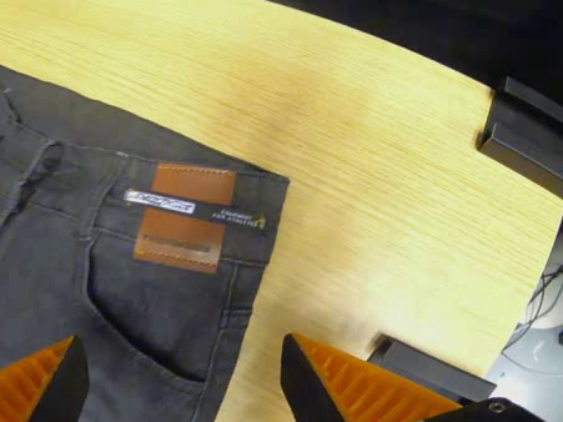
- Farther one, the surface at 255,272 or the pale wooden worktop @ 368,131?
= pale wooden worktop @ 368,131
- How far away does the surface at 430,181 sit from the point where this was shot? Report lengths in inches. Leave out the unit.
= 9
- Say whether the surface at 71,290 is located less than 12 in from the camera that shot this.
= yes
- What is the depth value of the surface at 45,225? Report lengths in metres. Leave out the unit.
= 0.20
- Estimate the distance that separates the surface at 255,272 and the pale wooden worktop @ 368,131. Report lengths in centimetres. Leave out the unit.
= 12
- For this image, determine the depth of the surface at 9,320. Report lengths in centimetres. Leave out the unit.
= 19
